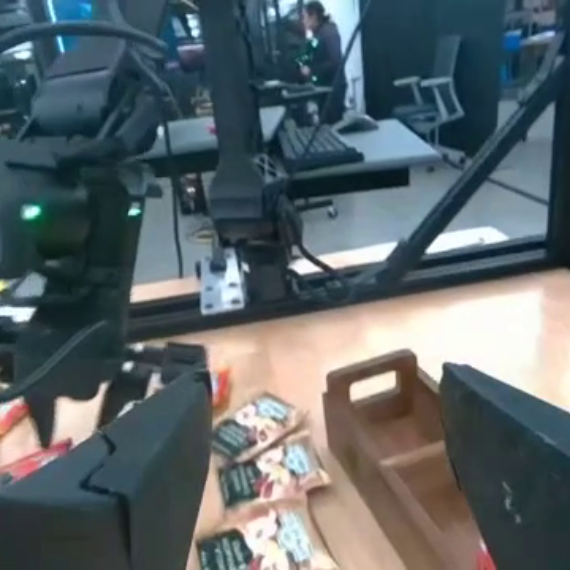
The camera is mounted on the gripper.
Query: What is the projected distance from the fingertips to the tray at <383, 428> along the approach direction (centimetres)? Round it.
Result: 23 cm
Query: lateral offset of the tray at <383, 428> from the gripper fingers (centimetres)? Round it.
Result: right by 7 cm
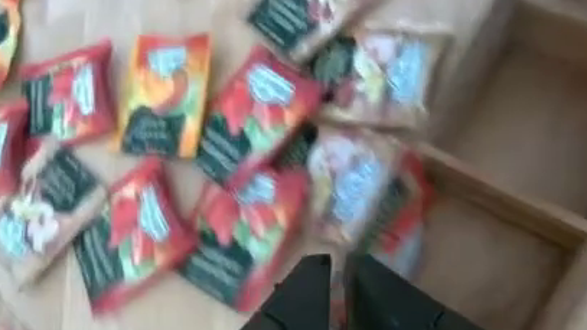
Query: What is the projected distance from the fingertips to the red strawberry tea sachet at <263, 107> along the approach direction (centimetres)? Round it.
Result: 16 cm
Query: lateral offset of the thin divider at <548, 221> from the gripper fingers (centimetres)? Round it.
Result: right by 10 cm
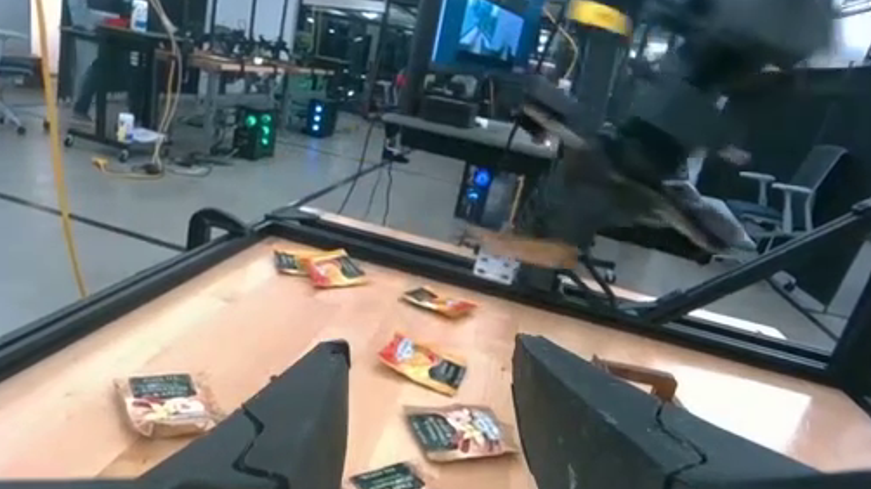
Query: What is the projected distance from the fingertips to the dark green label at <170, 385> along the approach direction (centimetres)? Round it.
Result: 25 cm
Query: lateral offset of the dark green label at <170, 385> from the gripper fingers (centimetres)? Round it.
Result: left by 16 cm
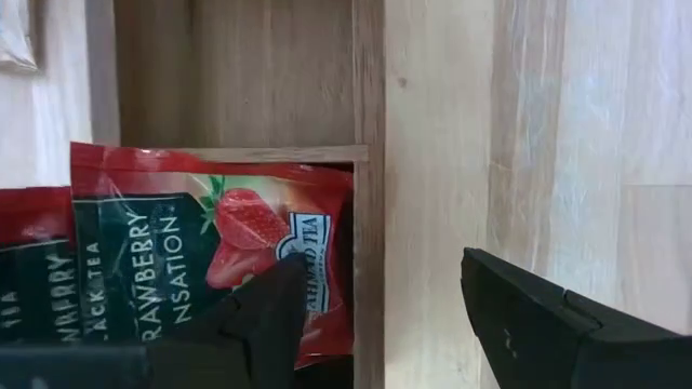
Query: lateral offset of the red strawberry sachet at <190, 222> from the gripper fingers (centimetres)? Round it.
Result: left by 5 cm
